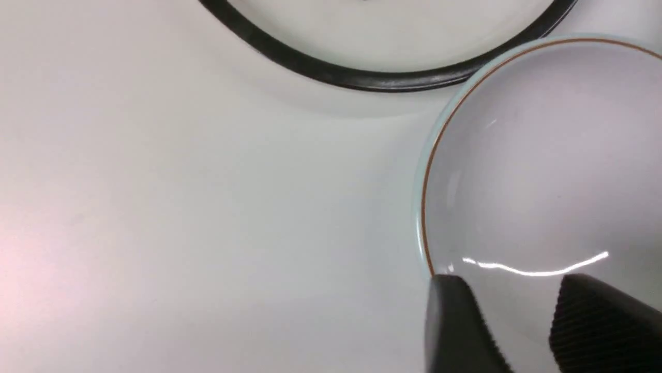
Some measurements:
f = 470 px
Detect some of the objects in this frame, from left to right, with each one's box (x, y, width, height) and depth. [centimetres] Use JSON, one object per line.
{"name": "glass pot lid", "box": [200, 0, 376, 92], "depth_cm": 19.8}
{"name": "white bowl", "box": [415, 36, 247, 335], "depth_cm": 20.9}

